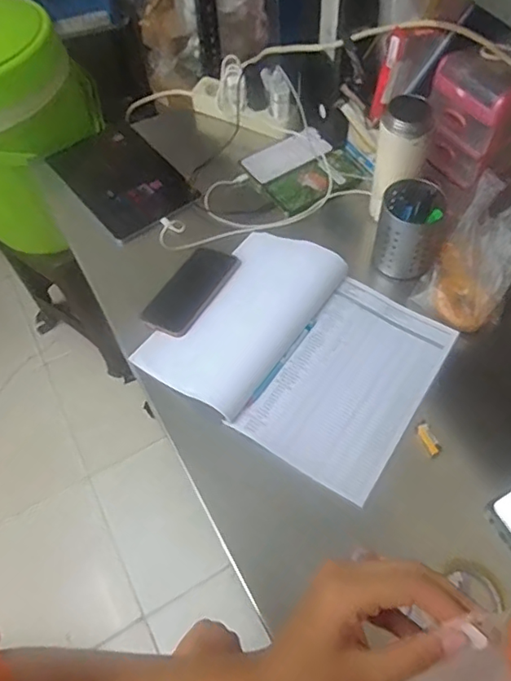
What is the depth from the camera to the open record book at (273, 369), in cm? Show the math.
Edge pixels: (152, 333), (379, 479)
Physical span across the view ≈ 38.4 cm
Apparent span = √((379 − 152)² + (479 − 333)²) = 270 px
Focal length ≈ 530 px
Distance from the camera = focal length × physical span ÷ apparent span = 530 × 38.4 ÷ 270 = 75.4 cm
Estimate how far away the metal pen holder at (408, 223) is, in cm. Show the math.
Edge pixels: (419, 178), (402, 280)
Physical span across the view ≈ 16.1 cm
Apparent span = √((419 − 402)² + (280 − 178)²) = 103 px
Distance from the camera = focal length × physical span ÷ apparent span = 530 × 16.1 ÷ 103 = 82.8 cm
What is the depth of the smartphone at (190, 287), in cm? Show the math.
Edge pixels: (221, 251), (157, 330)
Physical span across the view ≈ 15.2 cm
Apparent span = √((221 − 157)² + (330 − 251)²) = 102 px
Distance from the camera = focal length × physical span ÷ apparent span = 530 × 15.2 ÷ 102 = 79.0 cm
